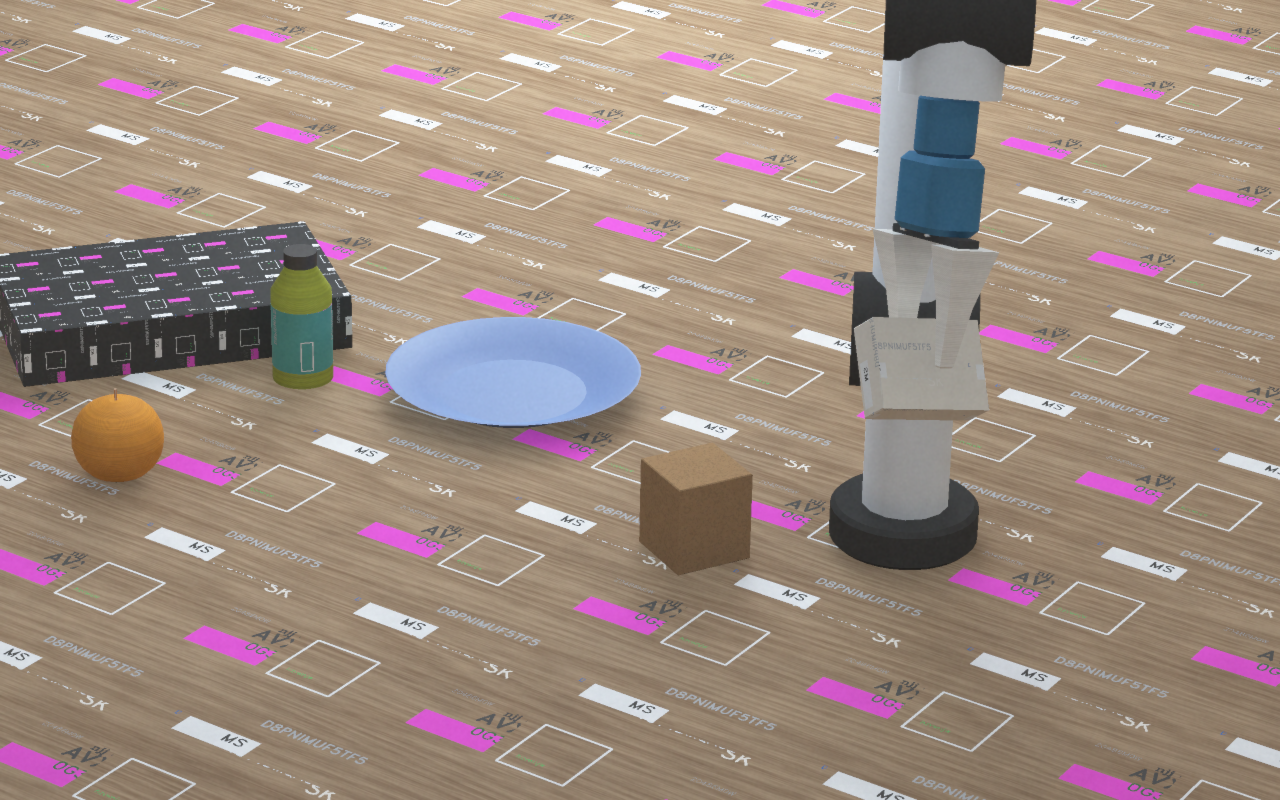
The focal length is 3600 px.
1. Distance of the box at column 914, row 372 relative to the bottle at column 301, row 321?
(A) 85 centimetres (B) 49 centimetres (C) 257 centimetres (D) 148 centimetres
A
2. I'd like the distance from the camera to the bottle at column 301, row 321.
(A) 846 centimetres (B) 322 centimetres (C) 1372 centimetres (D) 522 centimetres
B
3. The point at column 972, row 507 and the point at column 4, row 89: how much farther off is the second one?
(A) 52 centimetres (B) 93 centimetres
B
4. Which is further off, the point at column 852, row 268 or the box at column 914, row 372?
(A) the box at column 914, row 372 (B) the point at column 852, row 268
B
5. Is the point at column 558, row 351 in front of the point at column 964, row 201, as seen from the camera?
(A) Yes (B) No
B
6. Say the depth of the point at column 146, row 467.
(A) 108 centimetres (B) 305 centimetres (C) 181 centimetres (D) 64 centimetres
B
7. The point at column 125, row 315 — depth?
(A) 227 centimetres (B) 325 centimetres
B
